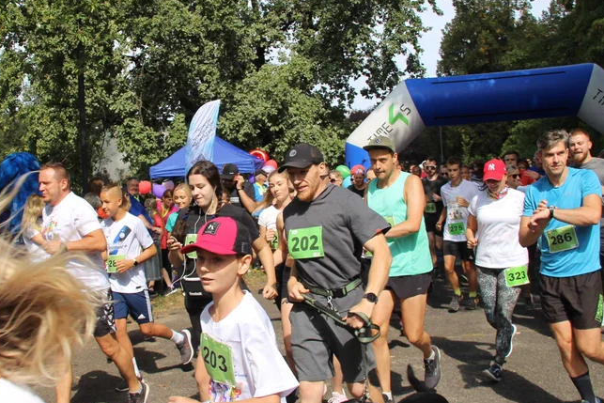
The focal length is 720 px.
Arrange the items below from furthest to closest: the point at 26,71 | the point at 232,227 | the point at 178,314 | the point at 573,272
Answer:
the point at 26,71 → the point at 178,314 → the point at 573,272 → the point at 232,227

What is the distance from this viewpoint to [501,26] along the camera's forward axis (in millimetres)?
44411

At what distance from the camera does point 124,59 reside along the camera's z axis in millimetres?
23881

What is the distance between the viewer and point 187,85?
24.3 metres

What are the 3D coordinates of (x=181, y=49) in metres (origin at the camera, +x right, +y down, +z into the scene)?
(-3.96, -5.01, 23.30)

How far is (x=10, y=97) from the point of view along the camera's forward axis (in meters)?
24.4

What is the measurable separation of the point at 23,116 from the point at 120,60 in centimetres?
420

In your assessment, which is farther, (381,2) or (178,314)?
(381,2)

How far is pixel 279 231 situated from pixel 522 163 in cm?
847

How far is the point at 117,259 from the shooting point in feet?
21.6

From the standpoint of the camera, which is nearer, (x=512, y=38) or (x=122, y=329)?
(x=122, y=329)

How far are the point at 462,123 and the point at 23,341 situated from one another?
42.2 ft

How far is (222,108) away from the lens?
2412cm

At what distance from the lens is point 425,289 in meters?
5.98

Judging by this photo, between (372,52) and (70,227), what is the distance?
2097cm

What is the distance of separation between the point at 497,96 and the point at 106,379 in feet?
28.7

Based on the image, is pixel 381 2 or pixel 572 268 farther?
pixel 381 2

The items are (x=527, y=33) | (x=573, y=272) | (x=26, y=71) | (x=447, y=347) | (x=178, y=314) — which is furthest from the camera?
(x=527, y=33)

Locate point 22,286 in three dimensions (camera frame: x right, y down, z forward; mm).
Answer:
(-645, 197, 1603)

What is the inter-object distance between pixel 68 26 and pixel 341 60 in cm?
1501

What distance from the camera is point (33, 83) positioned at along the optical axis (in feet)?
77.3

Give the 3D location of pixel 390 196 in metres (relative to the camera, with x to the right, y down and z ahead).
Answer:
(0.72, -0.04, 5.99)

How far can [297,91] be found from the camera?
2420 centimetres
